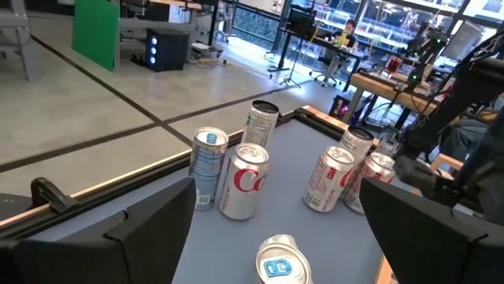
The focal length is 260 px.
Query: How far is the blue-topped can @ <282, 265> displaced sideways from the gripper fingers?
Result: 1.5 centimeters right.
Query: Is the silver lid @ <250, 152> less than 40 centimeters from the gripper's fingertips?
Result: Yes.
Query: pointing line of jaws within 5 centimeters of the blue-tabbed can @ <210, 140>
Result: No.
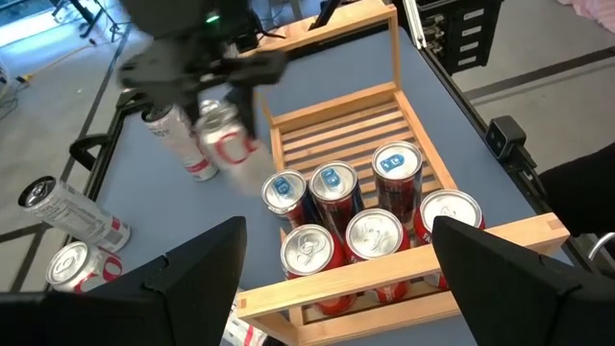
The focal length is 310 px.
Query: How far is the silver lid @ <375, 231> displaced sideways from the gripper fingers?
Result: 5.1 centimeters right.
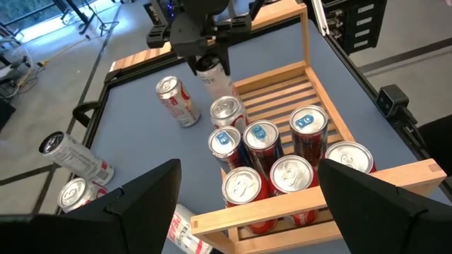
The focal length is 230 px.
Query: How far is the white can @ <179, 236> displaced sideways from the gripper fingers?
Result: 8.9 centimeters left.
